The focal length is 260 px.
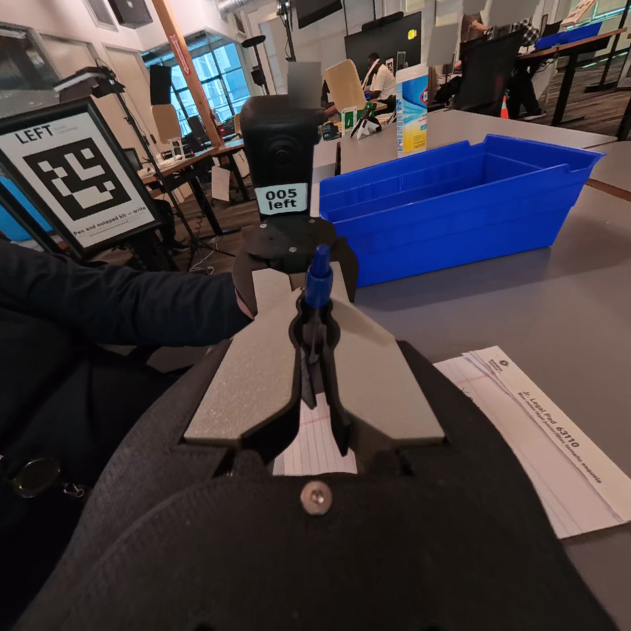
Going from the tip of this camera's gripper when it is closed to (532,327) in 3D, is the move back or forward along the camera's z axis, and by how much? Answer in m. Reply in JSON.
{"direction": "forward", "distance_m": 0.098}

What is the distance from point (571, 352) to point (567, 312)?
0.054m

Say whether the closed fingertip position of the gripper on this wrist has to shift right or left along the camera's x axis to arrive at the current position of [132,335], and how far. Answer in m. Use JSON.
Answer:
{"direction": "left", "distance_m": 0.260}

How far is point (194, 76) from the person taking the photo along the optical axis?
4.058 m

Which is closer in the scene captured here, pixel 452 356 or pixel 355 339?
pixel 355 339

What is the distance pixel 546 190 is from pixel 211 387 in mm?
376

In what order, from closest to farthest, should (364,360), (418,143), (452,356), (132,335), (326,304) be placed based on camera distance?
(364,360), (326,304), (452,356), (132,335), (418,143)

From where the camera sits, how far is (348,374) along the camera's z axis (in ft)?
0.267

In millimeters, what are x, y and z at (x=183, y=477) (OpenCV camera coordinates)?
(-28, 34, 56)

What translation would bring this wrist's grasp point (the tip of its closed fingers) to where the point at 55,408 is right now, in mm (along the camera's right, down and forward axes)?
(-281, 115, 134)

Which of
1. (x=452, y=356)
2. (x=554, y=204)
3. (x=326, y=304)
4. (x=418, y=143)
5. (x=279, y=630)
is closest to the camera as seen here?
(x=279, y=630)

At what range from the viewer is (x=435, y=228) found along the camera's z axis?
1.004ft

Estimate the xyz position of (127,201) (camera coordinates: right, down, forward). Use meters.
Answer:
(-0.518, -0.312, 0.728)

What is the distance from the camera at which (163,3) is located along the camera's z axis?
350.8 cm

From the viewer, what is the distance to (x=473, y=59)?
73.04 inches

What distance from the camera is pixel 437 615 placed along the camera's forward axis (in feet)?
0.123

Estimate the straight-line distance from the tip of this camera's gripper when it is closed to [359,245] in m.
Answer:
0.183

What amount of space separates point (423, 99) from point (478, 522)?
962 mm

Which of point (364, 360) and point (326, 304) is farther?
point (326, 304)

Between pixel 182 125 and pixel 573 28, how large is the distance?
5743 millimetres

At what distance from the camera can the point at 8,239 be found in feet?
4.650

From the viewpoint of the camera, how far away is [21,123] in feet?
1.918

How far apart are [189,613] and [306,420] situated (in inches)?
7.85

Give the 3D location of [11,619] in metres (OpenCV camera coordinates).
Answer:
(-0.253, 0.253, 0.220)

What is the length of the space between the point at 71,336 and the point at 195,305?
16.9 cm

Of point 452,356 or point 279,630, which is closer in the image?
point 279,630

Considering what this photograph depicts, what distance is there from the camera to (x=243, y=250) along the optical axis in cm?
20.5
